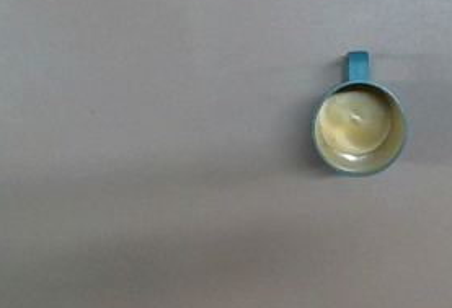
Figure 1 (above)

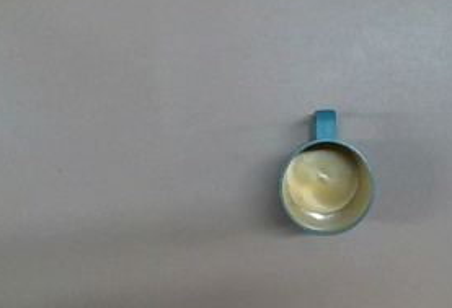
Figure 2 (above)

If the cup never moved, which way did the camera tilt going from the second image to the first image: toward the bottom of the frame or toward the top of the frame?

toward the bottom of the frame

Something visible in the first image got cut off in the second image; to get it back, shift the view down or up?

down

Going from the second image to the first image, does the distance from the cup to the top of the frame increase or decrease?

decrease

